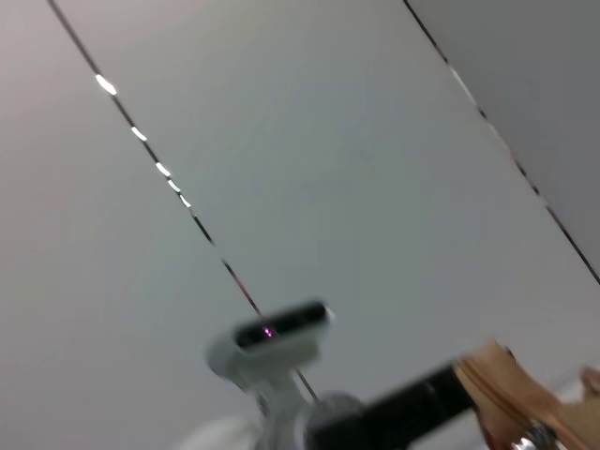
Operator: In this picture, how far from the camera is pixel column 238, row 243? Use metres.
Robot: About 0.76 m.
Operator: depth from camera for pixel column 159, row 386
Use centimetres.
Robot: About 74 cm.
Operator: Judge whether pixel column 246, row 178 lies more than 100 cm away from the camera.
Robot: Nope.
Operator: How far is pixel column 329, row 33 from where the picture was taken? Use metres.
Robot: About 0.78 m.
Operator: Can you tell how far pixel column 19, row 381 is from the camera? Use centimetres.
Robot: About 73 cm.
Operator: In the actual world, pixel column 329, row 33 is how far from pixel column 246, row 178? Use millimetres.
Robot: About 231 mm.
